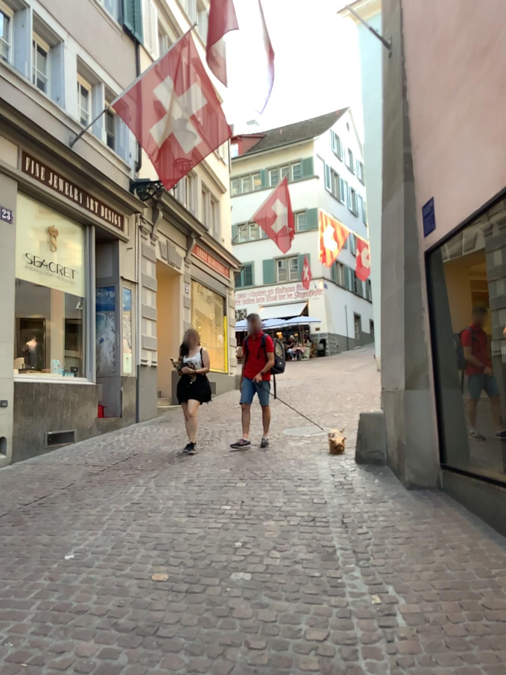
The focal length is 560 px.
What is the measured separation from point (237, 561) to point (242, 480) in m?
1.79

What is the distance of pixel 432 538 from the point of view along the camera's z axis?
11.4 feet

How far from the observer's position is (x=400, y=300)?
16.1ft

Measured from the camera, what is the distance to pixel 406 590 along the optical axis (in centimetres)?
281

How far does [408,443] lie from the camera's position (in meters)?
4.80

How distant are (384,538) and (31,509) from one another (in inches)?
105

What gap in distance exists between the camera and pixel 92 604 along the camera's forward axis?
2.71 meters

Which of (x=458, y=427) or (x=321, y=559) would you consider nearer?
(x=321, y=559)

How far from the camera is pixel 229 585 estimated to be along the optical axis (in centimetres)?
290

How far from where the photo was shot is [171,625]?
251cm

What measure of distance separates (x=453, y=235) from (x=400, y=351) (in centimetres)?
112

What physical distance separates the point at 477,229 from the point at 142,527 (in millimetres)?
3177

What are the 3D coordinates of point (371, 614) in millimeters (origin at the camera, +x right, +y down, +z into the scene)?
(557, 1322, 2596)

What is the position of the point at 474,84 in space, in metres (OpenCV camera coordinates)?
(1.47, -1.62, 3.68)

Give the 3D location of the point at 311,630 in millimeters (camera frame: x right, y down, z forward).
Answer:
(262, 1332, 2477)

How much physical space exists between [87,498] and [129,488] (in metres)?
0.39

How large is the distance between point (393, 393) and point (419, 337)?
54cm

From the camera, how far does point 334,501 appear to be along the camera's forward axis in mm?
4309

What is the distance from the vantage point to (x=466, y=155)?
3846mm
